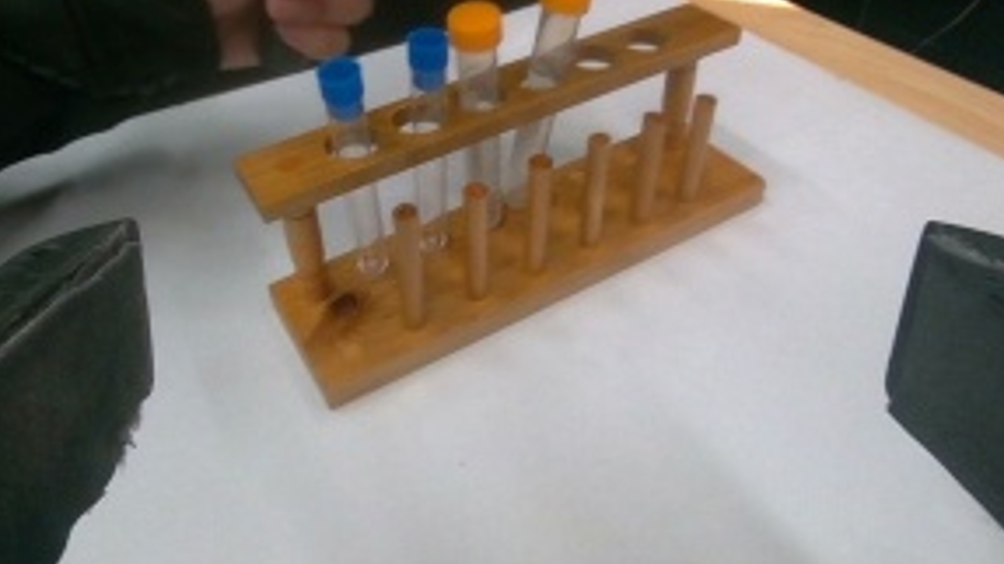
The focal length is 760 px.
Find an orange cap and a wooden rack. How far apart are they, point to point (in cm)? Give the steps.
Orange cap: at (474, 22), depth ≈ 28.8 cm
Wooden rack: at (655, 187), depth ≈ 34.7 cm
Offset across the image ≈ 10.5 cm
Depth offset = 34.7 - 28.8 = 5.9 cm
Total distance = √(offset across the image² + depth offset²) = √(10.5² + 5.9²) = 12.0 cm
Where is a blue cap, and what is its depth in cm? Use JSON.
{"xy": [428, 40], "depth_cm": 28.5}
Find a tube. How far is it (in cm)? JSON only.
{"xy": [341, 75], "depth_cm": 26.8}
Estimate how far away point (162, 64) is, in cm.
34.4
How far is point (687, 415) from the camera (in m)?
0.291
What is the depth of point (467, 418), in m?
0.296
